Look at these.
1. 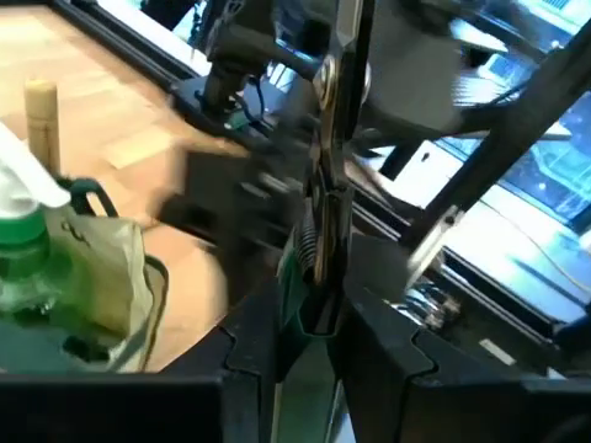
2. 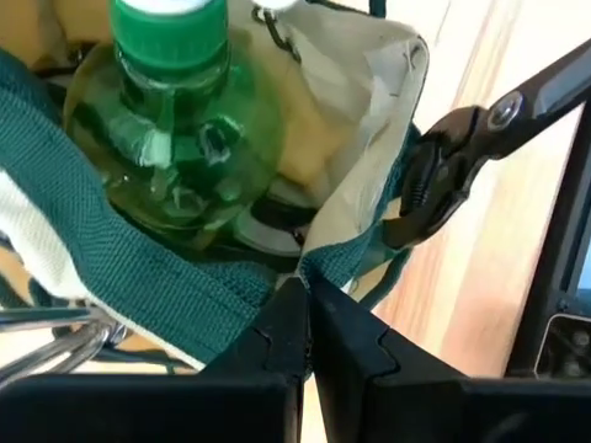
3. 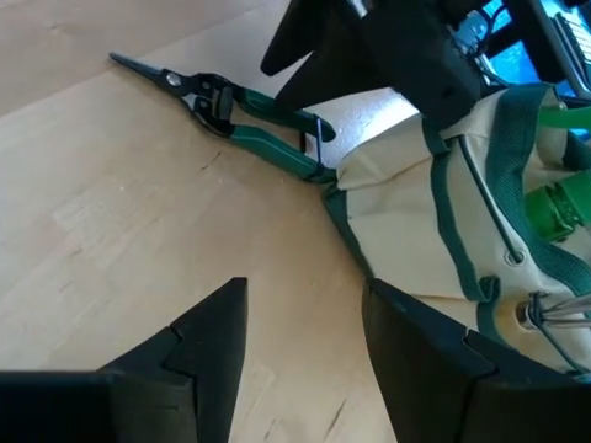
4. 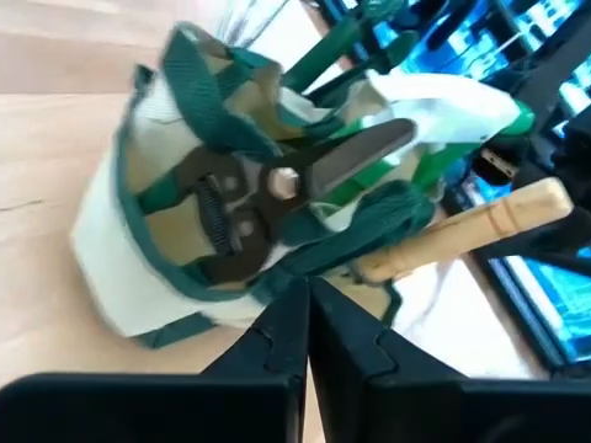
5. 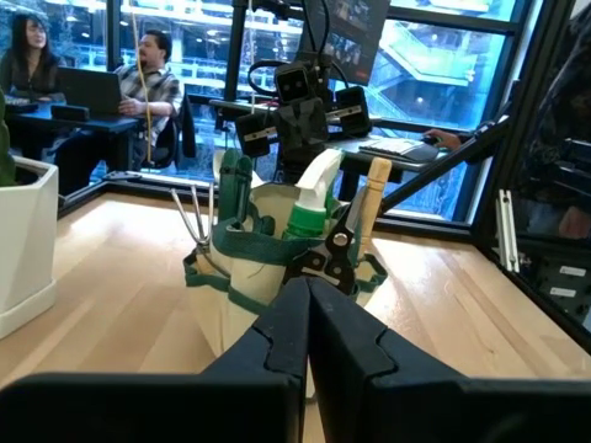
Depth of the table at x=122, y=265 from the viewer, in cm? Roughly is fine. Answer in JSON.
{"estimate_cm": 49}
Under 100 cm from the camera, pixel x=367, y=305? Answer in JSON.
{"estimate": true}
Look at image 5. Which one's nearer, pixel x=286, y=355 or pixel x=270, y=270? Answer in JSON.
{"estimate": "pixel x=286, y=355"}
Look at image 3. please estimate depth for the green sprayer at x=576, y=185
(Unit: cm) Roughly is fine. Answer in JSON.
{"estimate_cm": 25}
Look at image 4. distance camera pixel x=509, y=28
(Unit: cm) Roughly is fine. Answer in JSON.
{"estimate_cm": 109}
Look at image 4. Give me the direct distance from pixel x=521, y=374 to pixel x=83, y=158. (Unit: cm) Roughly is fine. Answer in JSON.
{"estimate_cm": 56}
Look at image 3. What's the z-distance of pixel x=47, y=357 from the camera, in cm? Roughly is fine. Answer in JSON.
{"estimate_cm": 15}
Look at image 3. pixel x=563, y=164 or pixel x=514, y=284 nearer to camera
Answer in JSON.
{"estimate": "pixel x=514, y=284"}
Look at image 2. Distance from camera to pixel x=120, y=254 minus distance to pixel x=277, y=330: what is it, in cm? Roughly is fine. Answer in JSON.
{"estimate_cm": 3}
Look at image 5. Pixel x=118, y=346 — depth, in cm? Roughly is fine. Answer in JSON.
{"estimate_cm": 35}
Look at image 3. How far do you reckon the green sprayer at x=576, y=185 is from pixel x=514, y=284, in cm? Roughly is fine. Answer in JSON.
{"estimate_cm": 8}
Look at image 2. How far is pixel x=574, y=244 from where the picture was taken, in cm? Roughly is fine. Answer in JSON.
{"estimate_cm": 28}
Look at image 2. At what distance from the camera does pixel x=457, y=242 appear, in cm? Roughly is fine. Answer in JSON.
{"estimate_cm": 26}
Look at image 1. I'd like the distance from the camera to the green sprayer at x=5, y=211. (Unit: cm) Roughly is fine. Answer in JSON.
{"estimate_cm": 20}
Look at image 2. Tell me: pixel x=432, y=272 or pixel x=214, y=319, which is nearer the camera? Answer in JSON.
{"estimate": "pixel x=214, y=319"}
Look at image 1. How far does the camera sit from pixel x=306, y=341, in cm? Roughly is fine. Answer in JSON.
{"estimate_cm": 9}
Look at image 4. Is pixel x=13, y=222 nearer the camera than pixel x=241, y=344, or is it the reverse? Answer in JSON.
{"estimate": "pixel x=241, y=344"}
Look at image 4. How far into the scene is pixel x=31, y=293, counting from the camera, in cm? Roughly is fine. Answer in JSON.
{"estimate_cm": 19}
